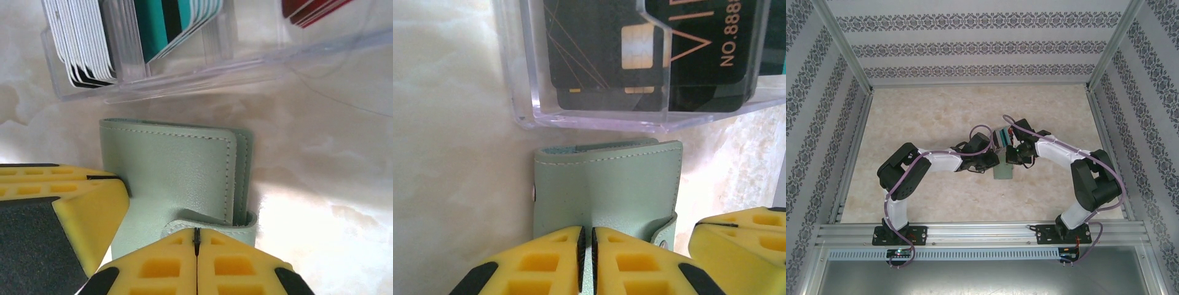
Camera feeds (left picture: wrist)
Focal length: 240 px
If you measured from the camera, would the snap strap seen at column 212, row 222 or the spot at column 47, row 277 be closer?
That would be the spot at column 47, row 277.

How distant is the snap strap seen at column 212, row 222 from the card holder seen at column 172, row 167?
Estimated: 0.030 m.

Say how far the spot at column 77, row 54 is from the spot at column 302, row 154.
Around 0.095 m, point to point.

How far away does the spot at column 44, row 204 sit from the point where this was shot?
Approximately 0.081 m.

